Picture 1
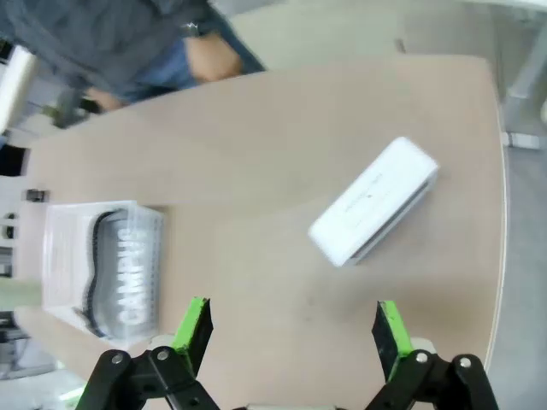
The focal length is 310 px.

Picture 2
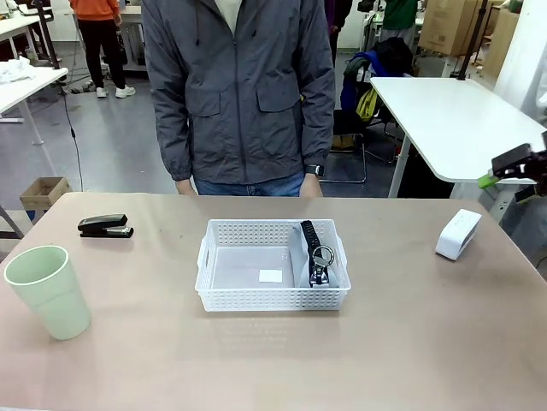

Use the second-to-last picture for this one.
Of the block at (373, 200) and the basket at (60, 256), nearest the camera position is the block.
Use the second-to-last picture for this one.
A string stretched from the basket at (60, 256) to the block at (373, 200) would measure sixty centimetres.
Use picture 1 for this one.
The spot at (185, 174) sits forty-six centimetres from the camera.
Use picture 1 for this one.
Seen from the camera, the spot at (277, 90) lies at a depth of forty-one centimetres.
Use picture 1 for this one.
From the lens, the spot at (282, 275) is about thirty-seven centimetres away.
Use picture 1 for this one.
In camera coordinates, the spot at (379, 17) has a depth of one hundred twenty centimetres.
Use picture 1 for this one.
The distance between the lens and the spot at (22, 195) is seventy-five centimetres.
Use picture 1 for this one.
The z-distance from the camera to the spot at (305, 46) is one hundred thirty-four centimetres.
